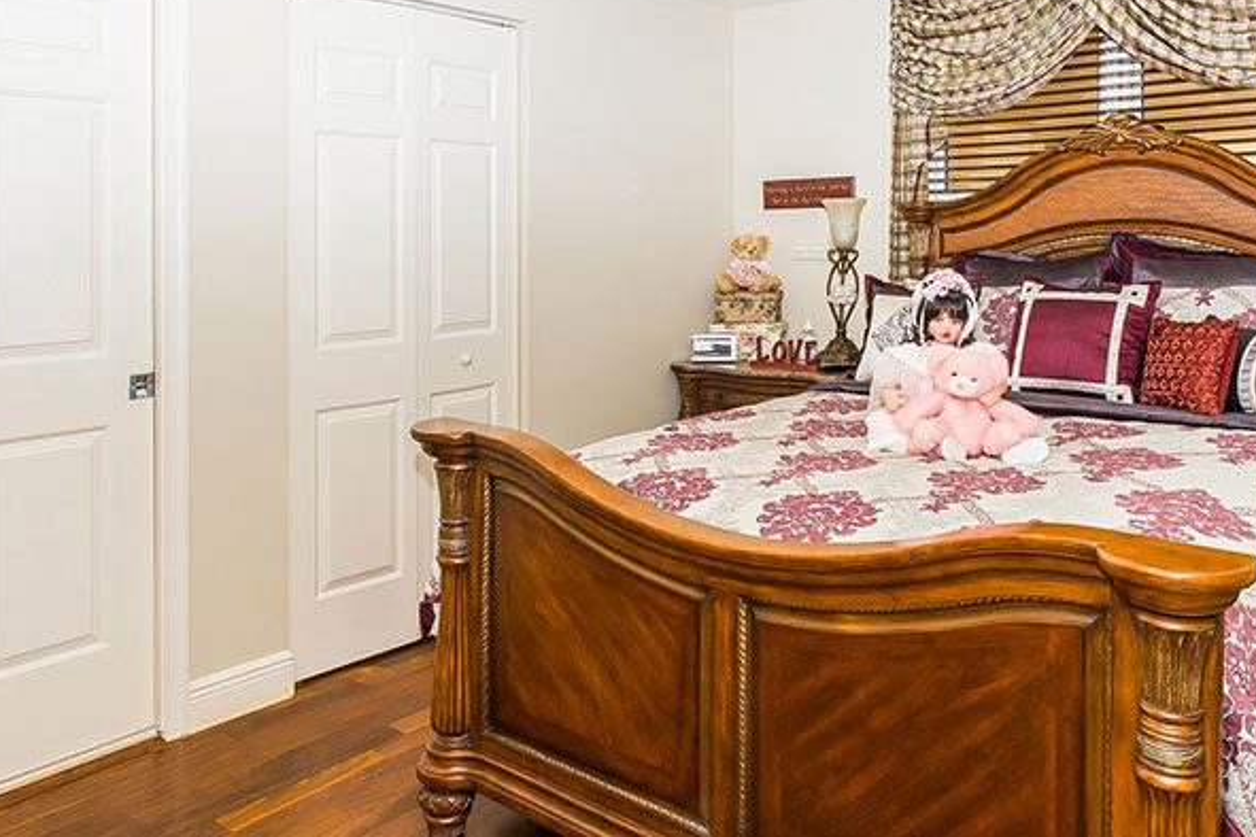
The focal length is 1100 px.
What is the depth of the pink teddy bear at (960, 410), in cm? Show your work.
Edges: (892, 419), (1037, 419)
Real size: about 32.7 cm
Size in pixels = 1037 - 892 = 145 px
Depth = focal length * real size / size in pixels = 1100 * 32.7 / 145 = 248.1 cm
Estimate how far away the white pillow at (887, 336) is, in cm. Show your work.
Edges: (891, 295), (868, 383)
Real size: about 28.8 cm
Size in pixels = sqrt((891 - 868)^2 + (383 - 295)^2) = 91 px
Depth = focal length * real size / size in pixels = 1100 * 28.8 / 91 = 348.1 cm
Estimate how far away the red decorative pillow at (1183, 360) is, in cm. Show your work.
Edges: (1209, 318), (1192, 413)
Real size: about 25.9 cm
Size in pixels = sqrt((1209 - 1192)^2 + (413 - 318)^2) = 97 px
Depth = focal length * real size / size in pixels = 1100 * 25.9 / 97 = 293.7 cm
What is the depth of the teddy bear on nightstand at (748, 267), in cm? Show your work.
Edges: (716, 281), (781, 281)
Real size: about 27.0 cm
Size in pixels = 781 - 716 = 65 px
Depth = focal length * real size / size in pixels = 1100 * 27.0 / 65 = 456.9 cm
